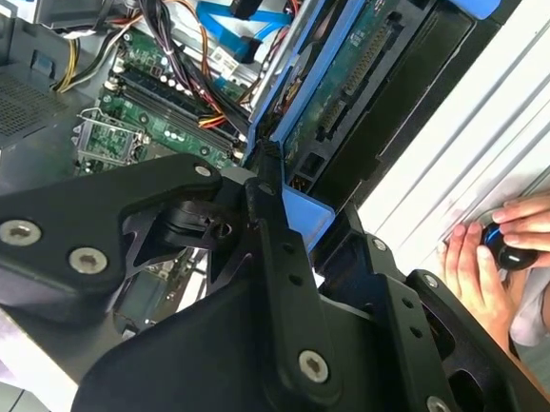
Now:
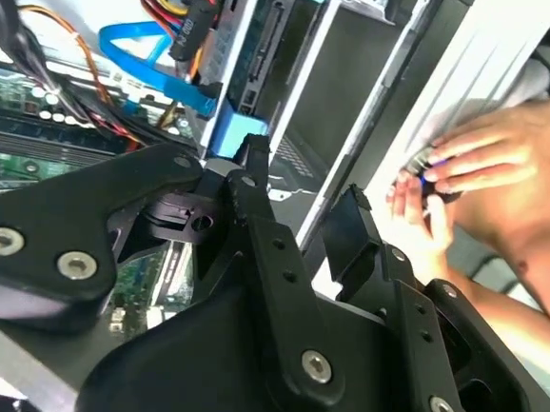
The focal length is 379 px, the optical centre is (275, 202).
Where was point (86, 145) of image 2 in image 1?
[184, 107]
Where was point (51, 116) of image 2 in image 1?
[167, 81]
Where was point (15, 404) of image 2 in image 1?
hidden
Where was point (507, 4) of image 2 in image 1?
out of view
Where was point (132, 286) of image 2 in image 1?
hidden
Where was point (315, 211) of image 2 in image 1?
hidden
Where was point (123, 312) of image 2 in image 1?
[171, 264]
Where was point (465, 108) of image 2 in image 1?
out of view
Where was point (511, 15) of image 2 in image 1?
out of view
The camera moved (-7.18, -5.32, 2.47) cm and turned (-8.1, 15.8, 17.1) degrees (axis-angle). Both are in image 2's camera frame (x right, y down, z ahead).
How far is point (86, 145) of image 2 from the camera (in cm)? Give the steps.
Match in image 1: (184, 107)
Lens distortion: small
With the camera's turn undone = (184, 107) rotated by (8.1, -15.8, -17.1) degrees = (18, 86)
Parallax in x = 18 − 86 = -68 px
Pixels from centre = 18 − 275 = -257 px
Depth = (focal length × move right − pixels from centre × move ahead) ÷ parallax = (379 × (-7.18) − (-257) × 2.47) ÷ (-68) = (-2721.22 − (-634.79)) ÷ (-68) = -2086.43 ÷ (-68) = 30.7 cm
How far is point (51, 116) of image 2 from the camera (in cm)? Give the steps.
Match in image 1: (167, 81)
Lens distortion: small
With the camera's turn undone = (167, 81) rotated by (8.1, -15.8, -17.1) degrees = (-17, 59)
Parallax in x = -17 − 51 = -68 px
Pixels from centre = -17 − 275 = -292 px
Depth = (focal length × move right − pixels from centre × move ahead) ÷ parallax = (379 × (-7.18) − (-292) × 2.47) ÷ (-68) = (-2721.22 − (-721.24)) ÷ (-68) = -1999.98 ÷ (-68) = 29.4 cm
